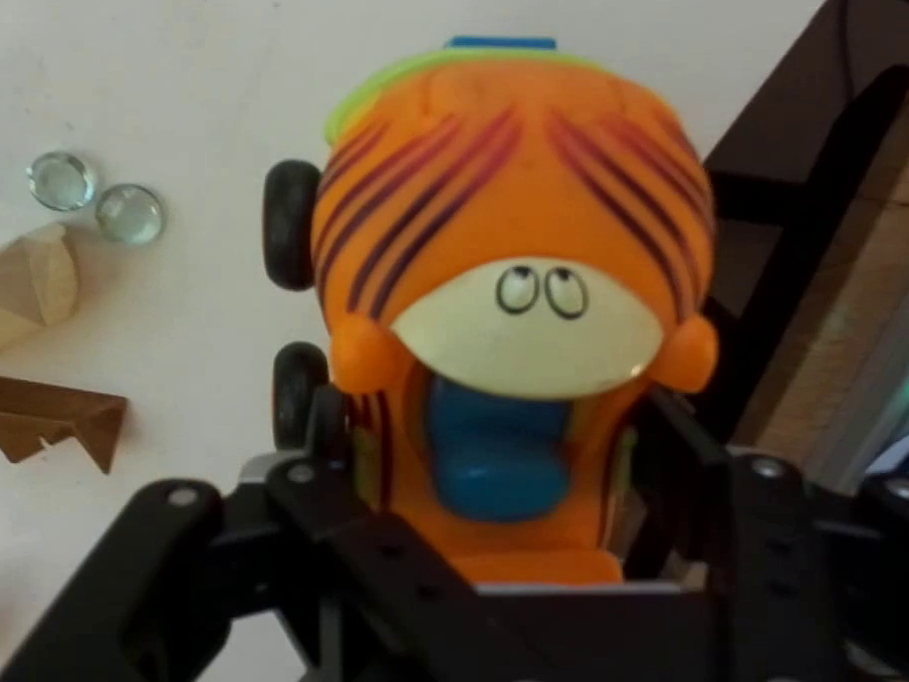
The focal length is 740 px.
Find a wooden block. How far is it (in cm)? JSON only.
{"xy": [3, 296], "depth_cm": 22.3}
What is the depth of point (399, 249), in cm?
12.6
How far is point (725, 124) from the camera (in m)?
0.243
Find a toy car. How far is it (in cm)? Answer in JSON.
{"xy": [494, 236], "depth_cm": 12.3}
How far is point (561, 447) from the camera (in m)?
0.138
